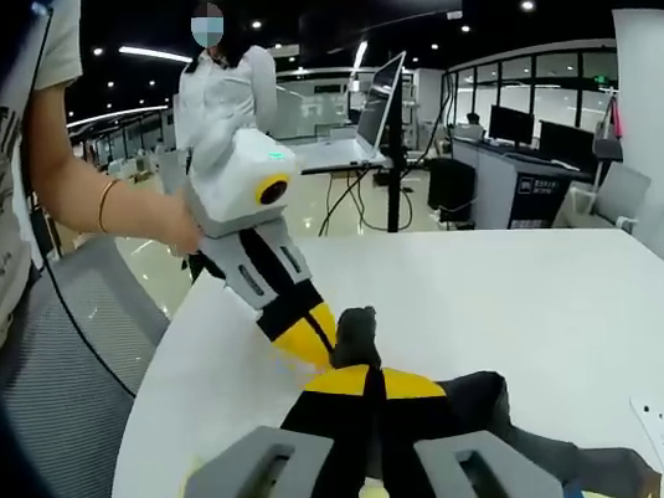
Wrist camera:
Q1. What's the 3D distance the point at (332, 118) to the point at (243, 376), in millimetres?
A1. approximately 5724 mm

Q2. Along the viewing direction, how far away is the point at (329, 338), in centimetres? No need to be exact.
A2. approximately 19 cm

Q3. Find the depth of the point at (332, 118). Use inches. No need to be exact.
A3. approximately 203 in

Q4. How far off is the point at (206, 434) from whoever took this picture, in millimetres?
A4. approximately 181 mm

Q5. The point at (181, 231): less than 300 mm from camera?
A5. yes

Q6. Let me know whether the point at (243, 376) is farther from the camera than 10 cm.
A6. yes

